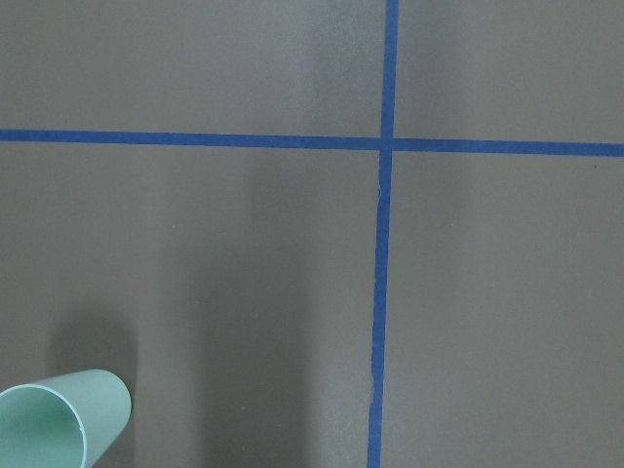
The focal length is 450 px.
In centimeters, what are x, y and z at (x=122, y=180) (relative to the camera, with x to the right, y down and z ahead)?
(-15.8, -4.3, 37.4)

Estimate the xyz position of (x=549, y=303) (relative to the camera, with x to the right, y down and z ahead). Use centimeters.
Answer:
(18.5, 5.6, 35.1)

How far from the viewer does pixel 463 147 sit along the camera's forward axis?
359 mm

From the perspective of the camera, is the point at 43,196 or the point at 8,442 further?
the point at 43,196

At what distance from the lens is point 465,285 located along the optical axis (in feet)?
1.164

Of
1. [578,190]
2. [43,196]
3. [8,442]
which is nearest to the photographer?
[8,442]

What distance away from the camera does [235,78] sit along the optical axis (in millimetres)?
372

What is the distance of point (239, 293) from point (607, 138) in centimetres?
31.7

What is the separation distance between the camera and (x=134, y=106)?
0.376 metres

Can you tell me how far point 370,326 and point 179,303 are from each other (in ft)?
0.511

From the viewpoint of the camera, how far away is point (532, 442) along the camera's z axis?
1.138 ft

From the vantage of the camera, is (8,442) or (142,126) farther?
(142,126)

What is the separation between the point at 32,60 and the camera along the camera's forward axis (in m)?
0.382

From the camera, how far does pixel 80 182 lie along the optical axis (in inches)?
14.79

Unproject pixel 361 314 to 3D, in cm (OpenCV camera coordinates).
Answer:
(3.9, 6.5, 35.8)

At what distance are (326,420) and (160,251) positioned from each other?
191 mm

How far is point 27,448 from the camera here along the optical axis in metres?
0.323

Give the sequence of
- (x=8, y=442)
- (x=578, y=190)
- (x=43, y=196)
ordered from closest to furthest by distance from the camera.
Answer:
(x=8, y=442)
(x=578, y=190)
(x=43, y=196)

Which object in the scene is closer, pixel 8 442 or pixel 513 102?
pixel 8 442

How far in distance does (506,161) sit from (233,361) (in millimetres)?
270

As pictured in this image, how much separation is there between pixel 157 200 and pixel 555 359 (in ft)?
1.119

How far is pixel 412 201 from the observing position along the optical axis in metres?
0.360

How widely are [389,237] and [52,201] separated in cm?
28.2
